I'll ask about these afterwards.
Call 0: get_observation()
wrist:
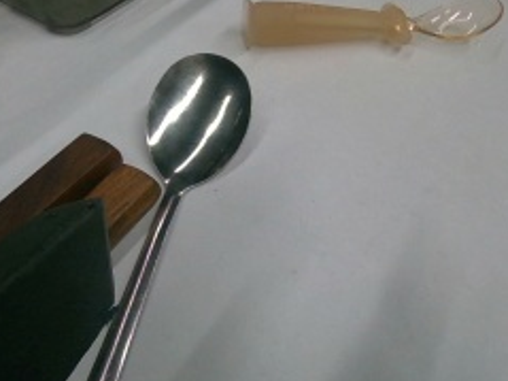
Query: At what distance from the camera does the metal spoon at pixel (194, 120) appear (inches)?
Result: 6.4 inches
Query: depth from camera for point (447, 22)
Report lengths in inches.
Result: 8.9 inches
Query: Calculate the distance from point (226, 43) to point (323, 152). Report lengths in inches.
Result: 3.0 inches
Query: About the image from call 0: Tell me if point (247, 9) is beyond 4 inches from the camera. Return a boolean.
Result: True
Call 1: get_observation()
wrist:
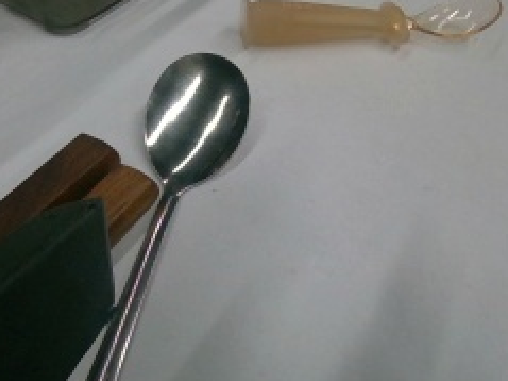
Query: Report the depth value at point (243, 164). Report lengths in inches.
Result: 6.7 inches
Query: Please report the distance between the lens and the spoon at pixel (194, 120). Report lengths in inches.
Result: 6.4 inches
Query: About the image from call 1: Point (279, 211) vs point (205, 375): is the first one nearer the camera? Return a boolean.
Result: False
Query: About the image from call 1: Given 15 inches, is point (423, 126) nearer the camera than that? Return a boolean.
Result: True
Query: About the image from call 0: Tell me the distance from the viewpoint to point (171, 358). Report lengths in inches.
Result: 5.0 inches
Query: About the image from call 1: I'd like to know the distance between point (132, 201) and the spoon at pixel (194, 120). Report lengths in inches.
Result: 1.4 inches
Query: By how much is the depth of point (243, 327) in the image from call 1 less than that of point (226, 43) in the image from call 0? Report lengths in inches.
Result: 3.1 inches
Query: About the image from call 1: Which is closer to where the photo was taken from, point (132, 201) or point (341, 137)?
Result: Point (132, 201)
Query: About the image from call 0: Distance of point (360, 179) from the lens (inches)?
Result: 6.7 inches
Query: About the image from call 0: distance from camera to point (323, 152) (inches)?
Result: 6.9 inches
